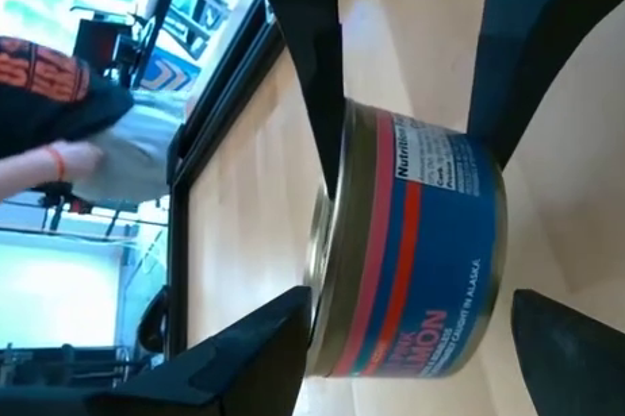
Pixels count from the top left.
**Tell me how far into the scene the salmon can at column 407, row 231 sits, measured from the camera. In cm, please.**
It's roughly 9.9 centimetres from the lens.

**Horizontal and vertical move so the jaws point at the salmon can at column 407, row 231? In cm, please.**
Shift it 0.3 centimetres left and 2.1 centimetres up.

